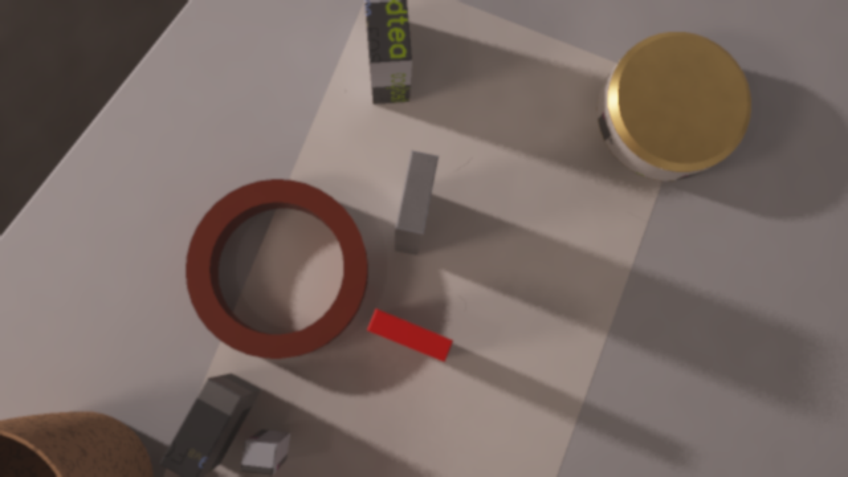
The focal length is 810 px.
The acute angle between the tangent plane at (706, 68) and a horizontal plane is 0°.
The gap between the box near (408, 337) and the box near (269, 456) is 7 cm.
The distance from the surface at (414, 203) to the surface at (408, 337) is 7 cm.
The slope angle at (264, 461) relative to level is 0°.
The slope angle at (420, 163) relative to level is 0°.
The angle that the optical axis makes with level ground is 83°.
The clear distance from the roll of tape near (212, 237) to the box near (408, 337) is 1 cm.
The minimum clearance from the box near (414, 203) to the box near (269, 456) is 12 cm.
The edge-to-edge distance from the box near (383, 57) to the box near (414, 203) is 5 cm.
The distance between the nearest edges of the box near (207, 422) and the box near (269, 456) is 1 cm.
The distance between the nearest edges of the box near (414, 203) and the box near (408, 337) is 4 cm.
